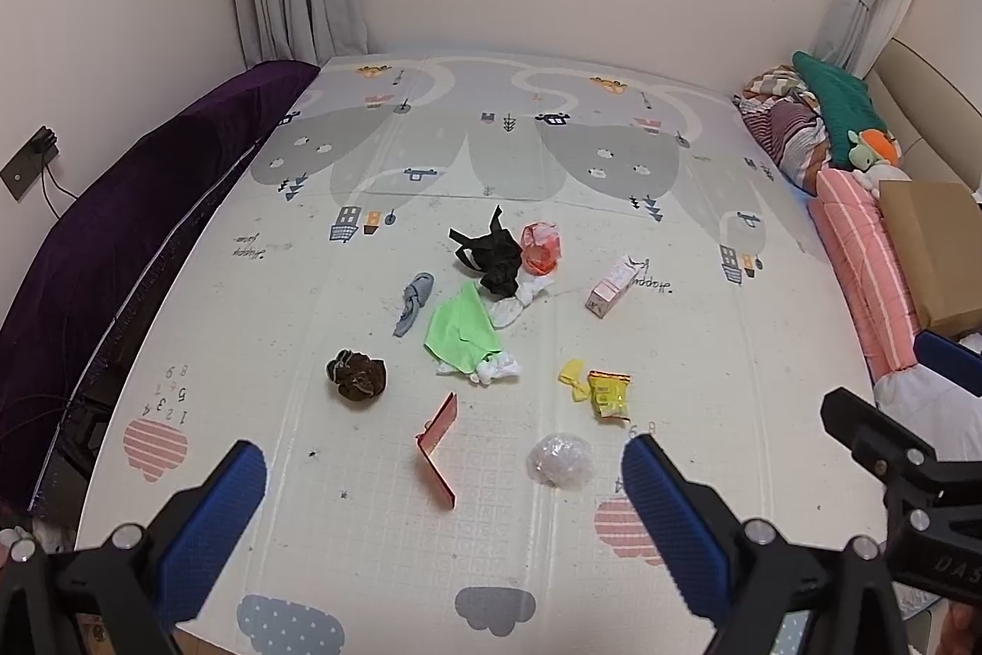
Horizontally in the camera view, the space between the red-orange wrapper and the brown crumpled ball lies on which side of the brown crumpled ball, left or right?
right
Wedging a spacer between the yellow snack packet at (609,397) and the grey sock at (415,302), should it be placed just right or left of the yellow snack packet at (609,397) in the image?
left
